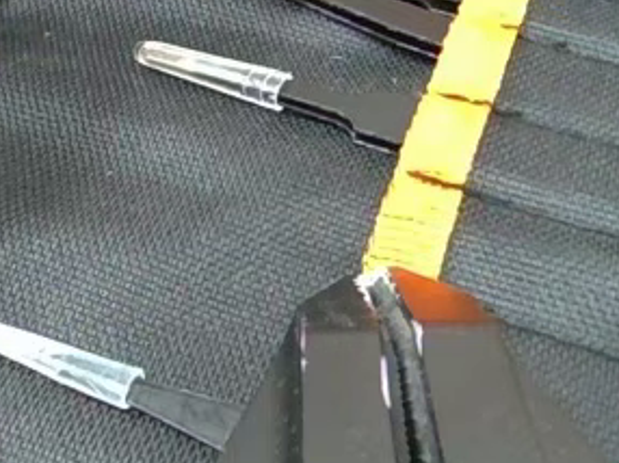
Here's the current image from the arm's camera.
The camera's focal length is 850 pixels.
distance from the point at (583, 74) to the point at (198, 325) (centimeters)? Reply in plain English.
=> Around 6.9 centimeters.
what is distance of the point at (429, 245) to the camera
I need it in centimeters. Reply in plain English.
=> It's 11.2 centimeters away.
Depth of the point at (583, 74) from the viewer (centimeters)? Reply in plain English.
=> The point at (583, 74) sits about 12.9 centimeters away.
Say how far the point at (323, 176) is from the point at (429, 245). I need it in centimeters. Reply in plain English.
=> That's roughly 2.0 centimeters.
